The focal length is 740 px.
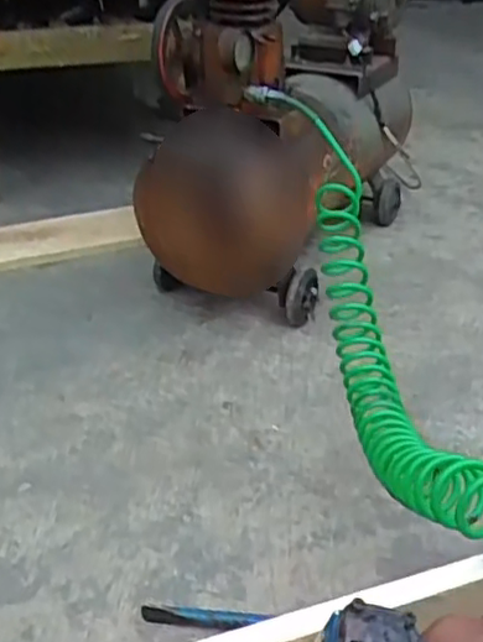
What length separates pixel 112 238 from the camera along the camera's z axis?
133.4cm

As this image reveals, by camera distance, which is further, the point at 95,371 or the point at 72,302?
the point at 72,302

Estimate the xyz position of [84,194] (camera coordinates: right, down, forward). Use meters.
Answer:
(-0.313, -0.252, 1.535)

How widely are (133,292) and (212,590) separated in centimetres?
62.7

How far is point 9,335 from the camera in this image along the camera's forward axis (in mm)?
1166

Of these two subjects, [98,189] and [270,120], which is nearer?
[270,120]

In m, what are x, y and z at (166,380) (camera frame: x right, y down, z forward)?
(-0.107, 0.086, 1.070)

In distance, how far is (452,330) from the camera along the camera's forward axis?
3.904ft

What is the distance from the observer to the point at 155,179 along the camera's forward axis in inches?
43.42

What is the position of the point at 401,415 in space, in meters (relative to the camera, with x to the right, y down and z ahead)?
(0.166, 0.097, 0.749)

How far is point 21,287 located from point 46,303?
0.07m

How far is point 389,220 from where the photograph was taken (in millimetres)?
1505

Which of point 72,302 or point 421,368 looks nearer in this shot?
point 421,368

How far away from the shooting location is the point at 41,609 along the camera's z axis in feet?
2.46

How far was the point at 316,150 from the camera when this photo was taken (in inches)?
43.91

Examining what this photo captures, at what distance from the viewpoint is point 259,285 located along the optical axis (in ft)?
4.11

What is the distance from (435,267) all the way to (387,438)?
696 mm

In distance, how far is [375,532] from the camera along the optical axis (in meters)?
0.84

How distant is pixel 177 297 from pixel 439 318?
0.44 metres

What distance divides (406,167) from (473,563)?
4.120 ft

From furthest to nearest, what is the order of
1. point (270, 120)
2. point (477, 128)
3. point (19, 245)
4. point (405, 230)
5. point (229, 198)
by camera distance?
point (477, 128) > point (405, 230) > point (19, 245) > point (229, 198) > point (270, 120)

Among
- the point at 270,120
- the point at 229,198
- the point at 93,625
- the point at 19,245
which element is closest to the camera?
the point at 93,625

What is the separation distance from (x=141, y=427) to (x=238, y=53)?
49.8 cm
